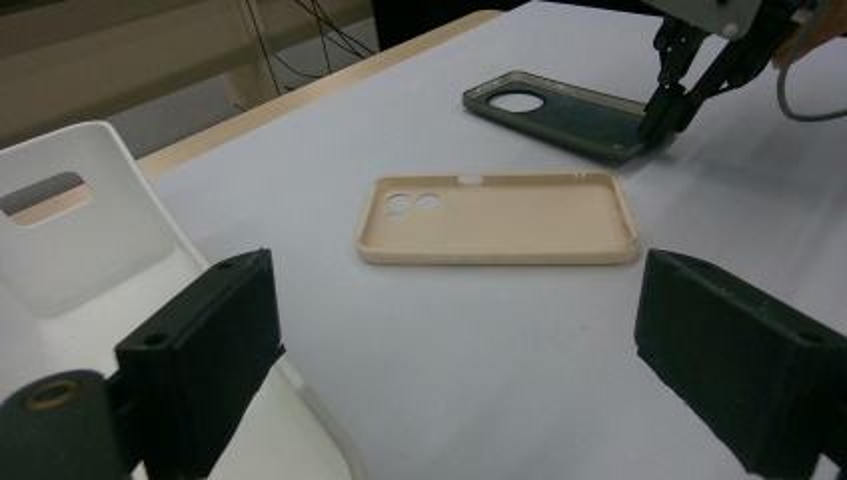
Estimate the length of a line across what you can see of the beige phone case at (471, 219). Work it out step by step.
Actual span ≈ 17.2 cm
Opposite edges: (364, 219), (632, 219)
Span in pixels = 632 − 364 = 268 px
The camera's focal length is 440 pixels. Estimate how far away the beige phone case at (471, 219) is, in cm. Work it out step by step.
Distance from the camera = focal length × actual span / span in pixels = 440 × 17.2 / 268 = 28.2 cm
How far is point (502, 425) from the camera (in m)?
0.189
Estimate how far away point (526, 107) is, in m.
0.400
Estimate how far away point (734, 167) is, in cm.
30.6
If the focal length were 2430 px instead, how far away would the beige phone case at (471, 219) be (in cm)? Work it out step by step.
Distance from the camera = focal length × actual span / span in pixels = 2430 × 17.2 / 268 = 156.0 cm
